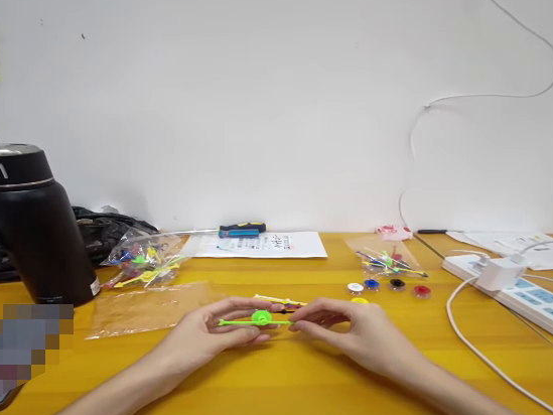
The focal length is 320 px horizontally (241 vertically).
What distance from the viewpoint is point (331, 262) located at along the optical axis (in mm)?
584

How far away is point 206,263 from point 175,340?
27.0 cm

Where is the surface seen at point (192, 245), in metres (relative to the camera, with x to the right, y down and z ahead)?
(-0.166, 0.102, 0.621)

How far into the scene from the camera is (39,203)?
14.20 inches

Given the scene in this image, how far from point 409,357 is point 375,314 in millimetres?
57

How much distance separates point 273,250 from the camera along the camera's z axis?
0.616 m

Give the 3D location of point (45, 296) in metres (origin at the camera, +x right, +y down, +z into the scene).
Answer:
(-0.304, 0.157, 0.399)

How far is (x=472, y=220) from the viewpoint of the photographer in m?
0.732

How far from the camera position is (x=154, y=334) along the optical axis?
36.8 centimetres

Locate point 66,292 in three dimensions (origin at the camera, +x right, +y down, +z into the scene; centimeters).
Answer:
(-27.9, 15.0, 40.4)

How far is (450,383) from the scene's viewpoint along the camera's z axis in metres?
0.257

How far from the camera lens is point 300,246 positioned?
636 millimetres

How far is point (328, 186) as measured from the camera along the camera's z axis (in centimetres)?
69.0

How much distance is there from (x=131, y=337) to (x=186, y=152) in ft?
1.505

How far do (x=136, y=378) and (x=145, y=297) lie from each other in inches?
8.02

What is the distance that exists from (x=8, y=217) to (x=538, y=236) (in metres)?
0.972

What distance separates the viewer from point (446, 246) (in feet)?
2.228
